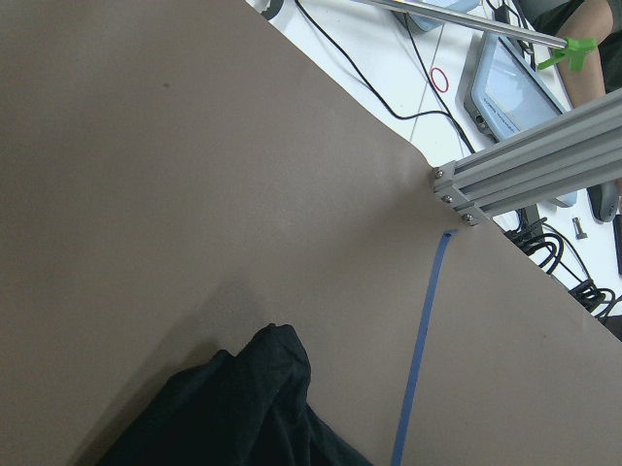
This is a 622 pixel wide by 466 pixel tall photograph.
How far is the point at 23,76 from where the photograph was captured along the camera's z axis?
25.4 cm

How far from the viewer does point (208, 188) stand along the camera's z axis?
0.306m

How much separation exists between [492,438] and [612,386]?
0.264 metres

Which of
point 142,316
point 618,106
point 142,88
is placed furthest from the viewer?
point 618,106

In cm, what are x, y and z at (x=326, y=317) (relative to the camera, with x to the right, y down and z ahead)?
(1.1, 6.1, 33.6)

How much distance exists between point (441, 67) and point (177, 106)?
21.36 inches

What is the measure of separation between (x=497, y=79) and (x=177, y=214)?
0.677 meters

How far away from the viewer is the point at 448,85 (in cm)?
71.9

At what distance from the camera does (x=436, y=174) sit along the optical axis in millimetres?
444

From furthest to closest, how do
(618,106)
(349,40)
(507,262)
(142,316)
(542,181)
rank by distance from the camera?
1. (349,40)
2. (507,262)
3. (542,181)
4. (618,106)
5. (142,316)

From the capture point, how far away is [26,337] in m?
0.225

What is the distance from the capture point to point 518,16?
0.929 metres

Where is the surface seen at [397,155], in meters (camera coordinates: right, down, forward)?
(0.082, -0.076, 0.429)

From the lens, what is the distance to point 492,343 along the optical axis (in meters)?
0.445

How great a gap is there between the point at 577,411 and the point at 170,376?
1.525 feet

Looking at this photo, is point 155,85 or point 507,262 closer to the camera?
point 155,85

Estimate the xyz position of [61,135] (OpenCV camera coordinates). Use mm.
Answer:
(-143, -58, 259)

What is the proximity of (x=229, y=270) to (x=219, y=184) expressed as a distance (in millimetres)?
60

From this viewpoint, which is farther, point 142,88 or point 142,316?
point 142,88

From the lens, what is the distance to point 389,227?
399 mm

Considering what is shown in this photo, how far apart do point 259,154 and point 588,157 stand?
0.826 ft

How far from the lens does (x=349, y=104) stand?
1.340ft

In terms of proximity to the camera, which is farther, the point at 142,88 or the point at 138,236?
the point at 142,88
